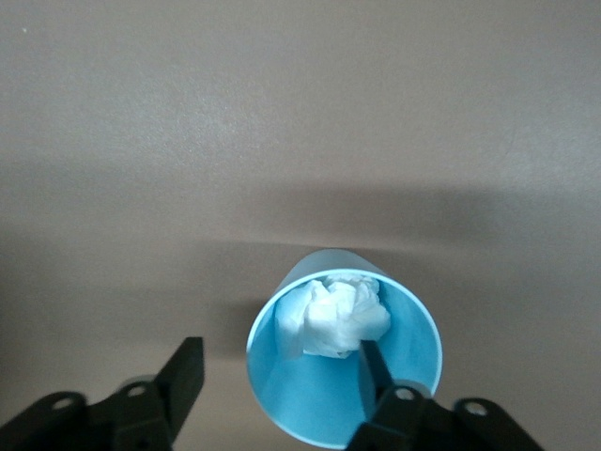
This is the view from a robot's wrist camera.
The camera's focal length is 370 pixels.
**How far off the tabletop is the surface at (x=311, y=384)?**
It's 1.8 inches up.

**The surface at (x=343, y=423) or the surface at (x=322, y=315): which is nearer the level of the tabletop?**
The surface at (x=322, y=315) is lower.

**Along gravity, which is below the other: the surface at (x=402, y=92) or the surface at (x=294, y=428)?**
It's the surface at (x=402, y=92).

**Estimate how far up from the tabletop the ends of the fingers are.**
I'd estimate 2.4 inches.

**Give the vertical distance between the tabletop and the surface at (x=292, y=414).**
Its height is 2.8 inches.

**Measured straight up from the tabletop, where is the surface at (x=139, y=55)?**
Its height is 0.0 inches.

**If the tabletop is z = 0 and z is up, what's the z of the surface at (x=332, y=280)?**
Its height is 1.2 inches.

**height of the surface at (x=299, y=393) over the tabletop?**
It's 2.2 inches up.

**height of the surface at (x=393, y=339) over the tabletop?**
It's 1.4 inches up.

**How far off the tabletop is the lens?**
It's 8.4 inches up.

